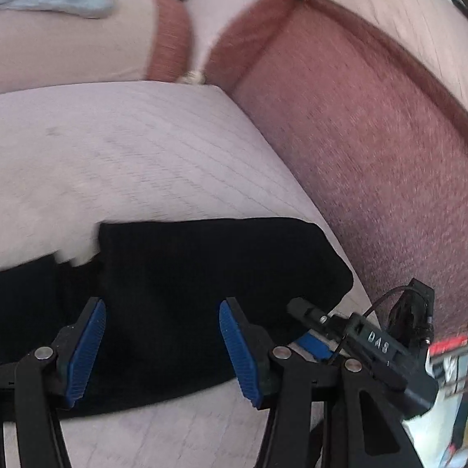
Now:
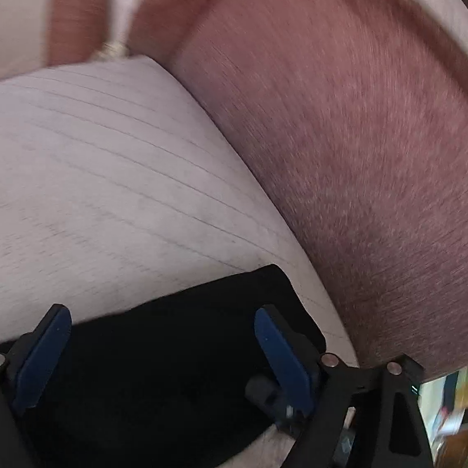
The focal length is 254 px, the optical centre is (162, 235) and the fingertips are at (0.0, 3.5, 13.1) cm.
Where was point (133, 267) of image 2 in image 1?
[227, 205]
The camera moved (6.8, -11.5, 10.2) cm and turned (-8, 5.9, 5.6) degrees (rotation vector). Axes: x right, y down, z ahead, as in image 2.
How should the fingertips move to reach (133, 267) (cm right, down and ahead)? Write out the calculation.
In image 1: (227, 205)
Lens distortion: small
Corrected for the turn = (227, 205) rotated by (8, -5.9, -5.6) degrees = (196, 164)
Disparity in y = 164 - 267 = -103 px
Pixels from centre = 164 - 235 = -71 px
Depth = (focal length * move down - pixels from centre * move ahead) / disparity = (254 * (-11.5) - (-71) * 10.2) / (-103) = (-2921 - (-724.2)) / (-103) = -2196.8 / (-103) = 21.3 cm
Right of the camera = (x - centre x) * depth / focal length = (133 - 162) * 21.3 / 254 = -2.4 cm
Down from the camera = (y - centre y) * depth / focal length = (267 - 235) * 21.3 / 254 = 2.7 cm
Offset = (right, down, depth) - fingertips = (-2.4, 2.7, 21.3) - (0.0, 3.5, 13.1) = (-2.4, -0.8, 8.2) cm
Between the fingers? no
